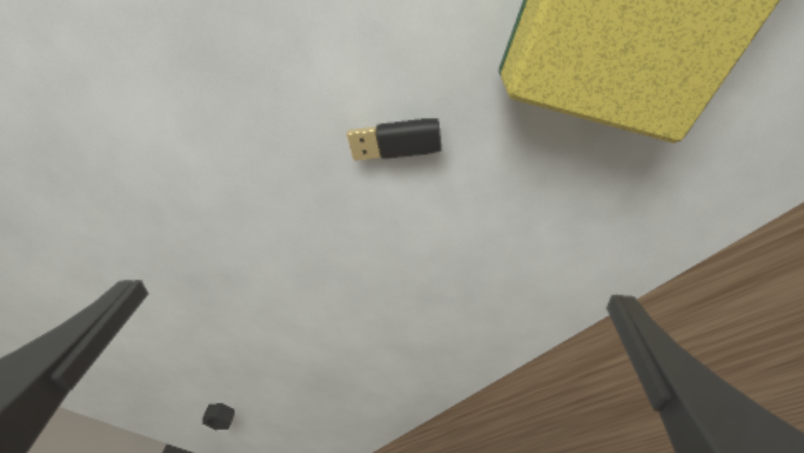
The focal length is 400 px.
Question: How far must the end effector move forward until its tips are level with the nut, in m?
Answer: 0.093 m

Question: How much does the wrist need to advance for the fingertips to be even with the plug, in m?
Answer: 0.091 m

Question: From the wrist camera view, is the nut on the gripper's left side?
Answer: yes

